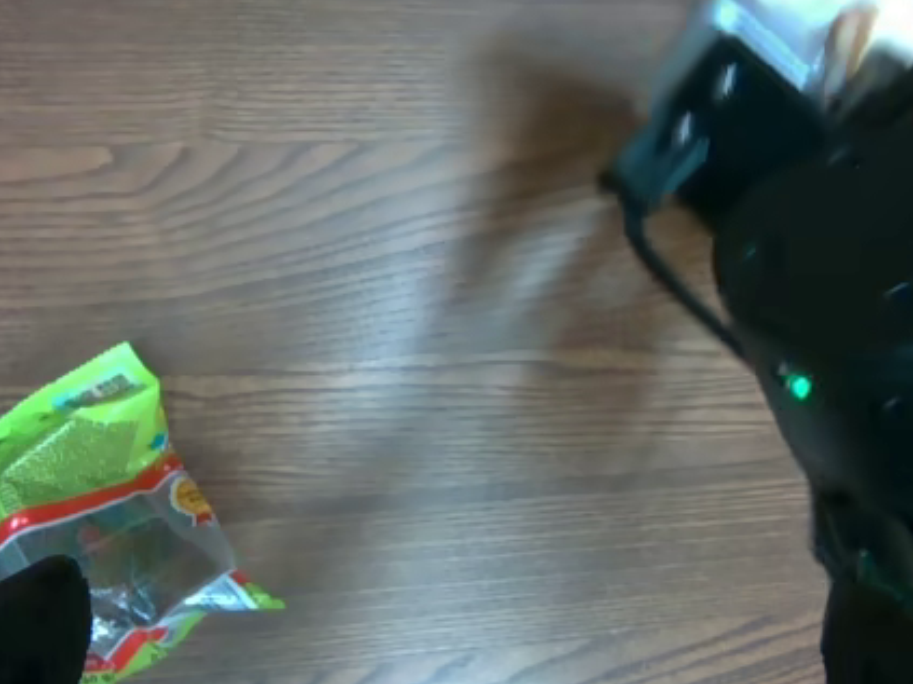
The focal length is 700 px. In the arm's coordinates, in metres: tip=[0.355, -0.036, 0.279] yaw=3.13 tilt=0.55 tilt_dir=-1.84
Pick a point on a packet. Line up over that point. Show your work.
Packet: pixel (67, 482)
Where the gripper would land: (361, 449)
Gap right in the picture ~ -0.132 m
Gap up in the picture ~ -0.012 m
Picture right, in the arm's axes = (cos(yaw), sin(yaw)) = (cos(3.13), sin(3.13)) = (-1.000, 0.012)
Picture up, in the arm's axes = (-sin(yaw), cos(yaw)) = (-0.012, -1.000)
Move = gap right * picture right + gap up * picture up = -0.132 * (-1.000, 0.012) + (-0.012) * (-0.012, -1.000) = (0.132, 0.010) m
Target = tip + move = (0.355, -0.036) + (0.132, 0.010) = (0.487, -0.026) m
Distance to move = sqrt(0.132**2 + 0.010**2) = 0.132 m
Lined up to begin with (within 0.02 m)? 0.132 >= 0.02, so no
